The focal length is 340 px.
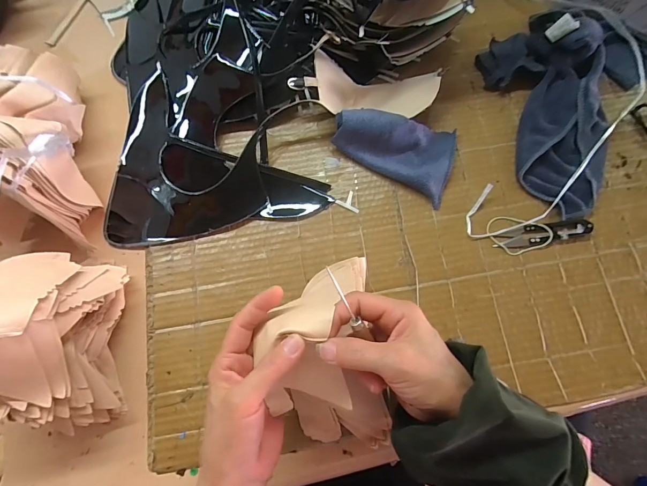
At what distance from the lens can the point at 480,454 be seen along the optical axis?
226 mm

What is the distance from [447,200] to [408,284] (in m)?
0.11

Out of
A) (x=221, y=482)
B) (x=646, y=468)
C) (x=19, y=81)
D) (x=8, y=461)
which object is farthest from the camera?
(x=646, y=468)

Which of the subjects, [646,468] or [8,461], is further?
[646,468]

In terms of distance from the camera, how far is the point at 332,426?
314 millimetres

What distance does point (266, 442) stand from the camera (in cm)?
25.7

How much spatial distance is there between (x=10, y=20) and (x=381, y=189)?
58.2cm

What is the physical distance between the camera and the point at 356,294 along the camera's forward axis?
268 mm

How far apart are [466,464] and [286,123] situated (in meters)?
0.39

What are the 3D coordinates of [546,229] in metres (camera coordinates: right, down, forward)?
(0.245, -0.014, 0.376)

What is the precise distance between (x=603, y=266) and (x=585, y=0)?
0.36m

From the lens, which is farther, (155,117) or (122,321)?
(155,117)

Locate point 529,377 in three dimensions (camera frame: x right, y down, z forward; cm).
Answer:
(20.5, 13.3, 34.0)

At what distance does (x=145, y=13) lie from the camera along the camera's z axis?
44.9 centimetres

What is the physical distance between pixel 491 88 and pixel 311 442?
456 millimetres

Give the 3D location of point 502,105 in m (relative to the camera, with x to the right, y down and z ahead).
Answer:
(0.223, -0.170, 0.426)

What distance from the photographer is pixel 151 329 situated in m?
0.36

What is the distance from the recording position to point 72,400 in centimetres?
29.8

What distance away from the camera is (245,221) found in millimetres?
391

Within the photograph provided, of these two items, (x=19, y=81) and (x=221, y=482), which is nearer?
(x=221, y=482)

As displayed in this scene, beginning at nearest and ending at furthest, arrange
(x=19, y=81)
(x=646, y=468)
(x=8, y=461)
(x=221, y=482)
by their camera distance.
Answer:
(x=221, y=482)
(x=8, y=461)
(x=19, y=81)
(x=646, y=468)

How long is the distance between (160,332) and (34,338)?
0.357 ft

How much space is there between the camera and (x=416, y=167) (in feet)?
1.31
